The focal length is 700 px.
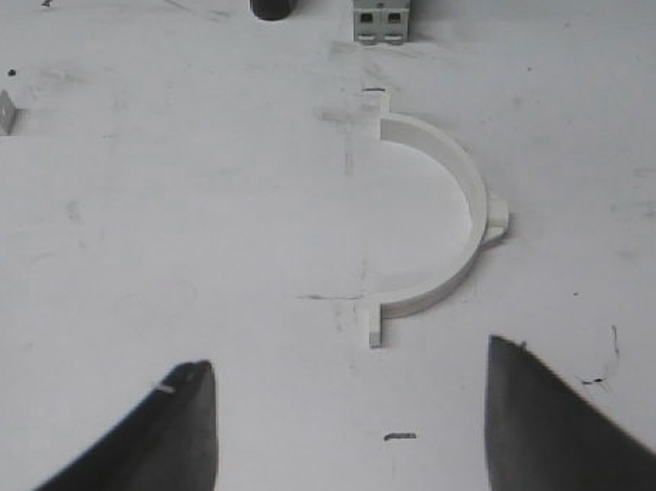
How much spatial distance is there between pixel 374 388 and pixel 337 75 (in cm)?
20.3

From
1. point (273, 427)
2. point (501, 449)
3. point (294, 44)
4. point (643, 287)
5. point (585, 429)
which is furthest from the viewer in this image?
point (294, 44)

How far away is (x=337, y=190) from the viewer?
15.81 inches

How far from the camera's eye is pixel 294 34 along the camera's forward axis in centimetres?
46.0

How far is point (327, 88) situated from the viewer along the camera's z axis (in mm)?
437

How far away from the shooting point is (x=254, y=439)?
336 mm

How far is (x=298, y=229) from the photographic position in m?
0.391

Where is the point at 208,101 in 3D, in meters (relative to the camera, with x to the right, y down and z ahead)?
(-0.075, -0.090, 0.436)

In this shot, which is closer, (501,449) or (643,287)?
(501,449)

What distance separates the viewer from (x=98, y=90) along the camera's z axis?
1.459 feet

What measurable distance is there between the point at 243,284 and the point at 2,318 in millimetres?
126

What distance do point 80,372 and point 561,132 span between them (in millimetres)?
299

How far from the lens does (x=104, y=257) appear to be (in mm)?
387

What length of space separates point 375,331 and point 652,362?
136 millimetres

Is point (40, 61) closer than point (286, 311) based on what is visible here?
No

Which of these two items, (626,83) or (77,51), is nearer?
(626,83)

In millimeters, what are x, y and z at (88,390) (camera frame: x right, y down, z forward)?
(-118, 71, 352)

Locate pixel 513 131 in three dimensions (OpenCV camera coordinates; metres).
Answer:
(0.111, -0.069, 0.415)

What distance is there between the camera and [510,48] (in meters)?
0.446

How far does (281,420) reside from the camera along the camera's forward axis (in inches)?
13.40

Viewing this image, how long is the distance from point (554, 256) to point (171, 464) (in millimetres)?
318

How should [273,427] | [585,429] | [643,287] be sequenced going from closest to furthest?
[585,429], [273,427], [643,287]

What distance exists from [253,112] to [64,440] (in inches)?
8.32
